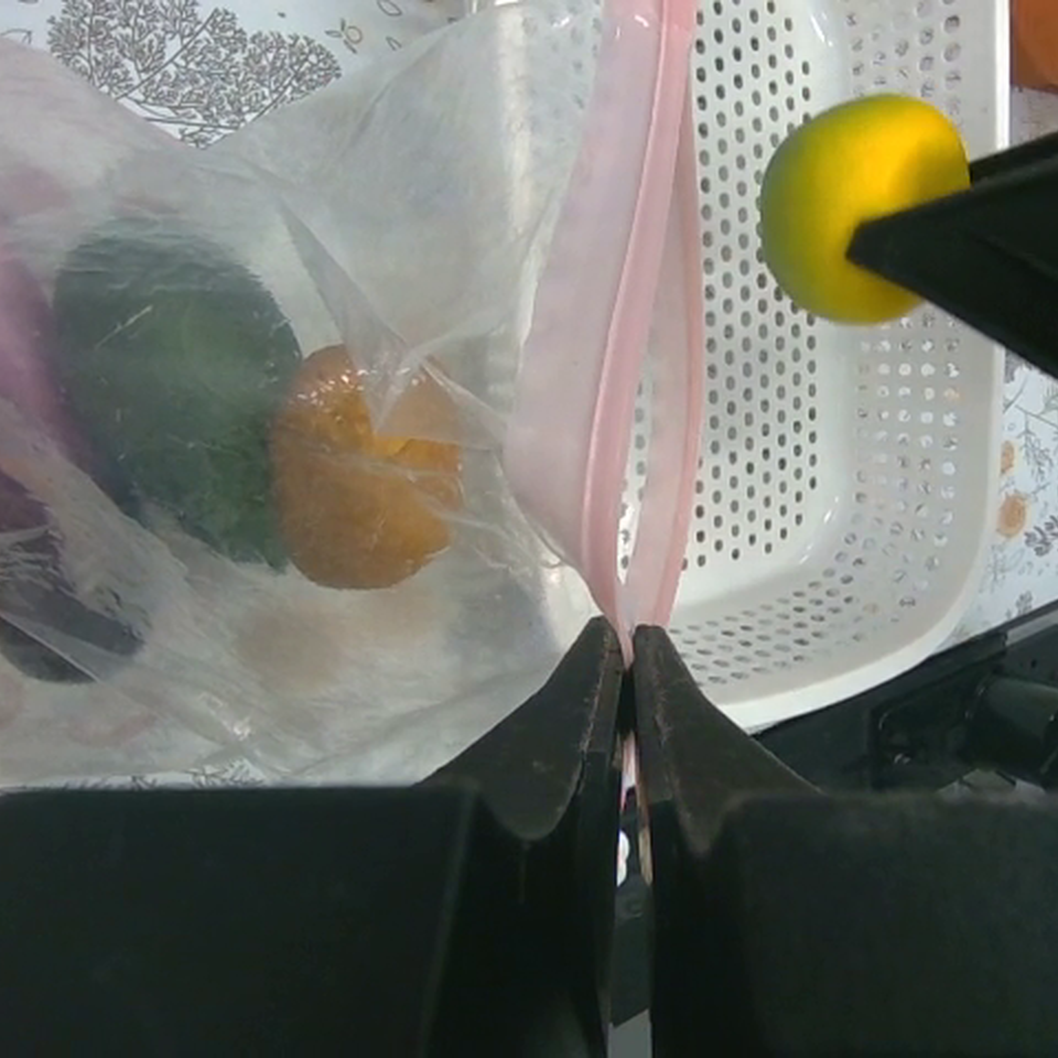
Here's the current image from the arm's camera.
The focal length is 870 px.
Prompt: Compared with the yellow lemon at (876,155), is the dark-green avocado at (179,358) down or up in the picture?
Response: down

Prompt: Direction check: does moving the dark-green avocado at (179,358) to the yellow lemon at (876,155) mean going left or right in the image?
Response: right

